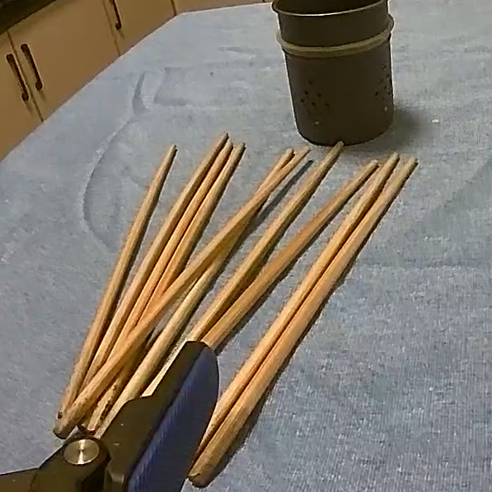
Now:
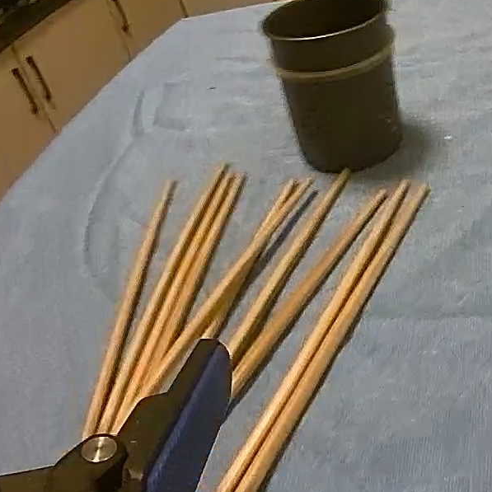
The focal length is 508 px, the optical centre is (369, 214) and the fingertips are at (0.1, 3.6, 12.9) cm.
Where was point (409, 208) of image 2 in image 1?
[398, 177]
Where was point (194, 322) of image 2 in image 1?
[193, 265]
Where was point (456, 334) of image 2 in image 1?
[441, 280]
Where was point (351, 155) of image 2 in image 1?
[345, 130]
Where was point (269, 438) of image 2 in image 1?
[263, 367]
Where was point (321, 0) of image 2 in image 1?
out of view
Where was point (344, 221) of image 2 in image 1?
[338, 185]
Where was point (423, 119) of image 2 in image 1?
[412, 105]
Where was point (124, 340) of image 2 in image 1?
[123, 283]
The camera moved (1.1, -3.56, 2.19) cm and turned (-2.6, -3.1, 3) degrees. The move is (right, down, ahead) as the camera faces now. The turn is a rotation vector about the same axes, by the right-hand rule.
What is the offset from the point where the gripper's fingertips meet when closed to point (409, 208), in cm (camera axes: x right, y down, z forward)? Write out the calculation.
In image 1: (398, 177)
Lens distortion: small
Corrected for the turn = (398, 177) rotated by (2.6, 3.1, -3) degrees = (423, 151)
Parallax in y = 151 - 208 = -57 px
Pixels from centre = 151 - 214 = -63 px
Depth = (focal length * move down - pixels from centre * move ahead) / parallax = (508 * (-3.56) - (-63) * 2.19) / (-57) = (-1808.48 - (-137.97)) / (-57) = -1670.51 / (-57) = 29.3 cm
Right of the camera = (x - centre x) * depth / focal length = (409 - 369) * 29.3 / 508 = 2.3 cm
Down from the camera = (y - centre y) * depth / focal length = (208 - 214) * 29.3 / 508 = -0.3 cm
From the fingertips = (right, down, depth) - fingertips = (2.3, -0.3, 29.3) - (0.1, 3.6, 12.9) = (2.2, -3.9, 16.4) cm
Between the fingers? no
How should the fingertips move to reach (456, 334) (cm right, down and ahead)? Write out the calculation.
In image 1: (441, 280)
Lens distortion: small
Corrected for the turn = (441, 280) rotated by (2.6, 3.1, -3) degrees = (472, 253)
Parallax in y = 253 - 334 = -81 px
Pixels from centre = 253 - 214 = 39 px
Depth = (focal length * move down - pixels from centre * move ahead) / parallax = (508 * (-3.56) - 39 * 2.19) / (-81) = (-1808.48 - 85.41) / (-81) = -1893.89 / (-81) = 23.4 cm
Right of the camera: about 4.1 cm
Down from the camera: about 5.7 cm
From the fingertips = (right, down, depth) - fingertips = (4.1, 5.7, 23.4) - (0.1, 3.6, 12.9) = (4.0, 2.1, 10.5) cm
Between the fingers? no
